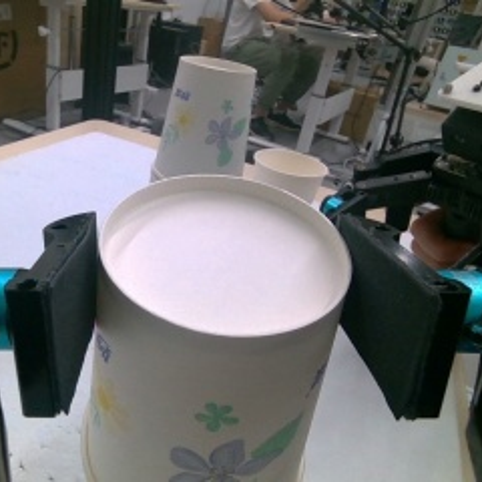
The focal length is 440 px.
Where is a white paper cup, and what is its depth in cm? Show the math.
Location: (288, 169)
Edge pixels: (256, 157), (319, 183)
Apparent span = √((319 - 256)² + (183 - 157)²) = 68 px
Real span ≈ 6.7 cm
Depth = focal length × real span / apparent span = 440 × 6.7 / 68 = 43.4 cm
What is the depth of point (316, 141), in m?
3.055
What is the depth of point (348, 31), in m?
1.462
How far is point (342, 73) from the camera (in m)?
3.278
